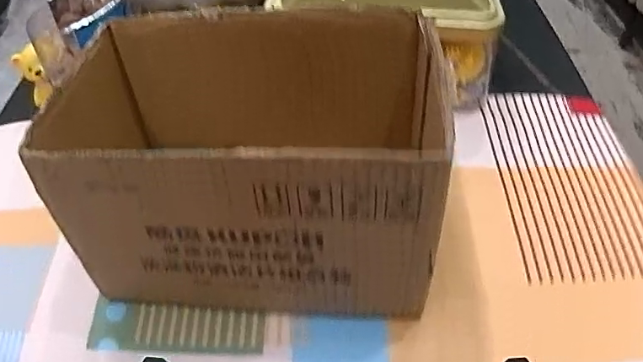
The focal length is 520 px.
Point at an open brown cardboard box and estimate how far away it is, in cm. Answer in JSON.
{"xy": [261, 224], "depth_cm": 26.9}
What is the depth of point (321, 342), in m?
0.337
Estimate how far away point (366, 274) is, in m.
0.298
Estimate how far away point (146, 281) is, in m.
0.327
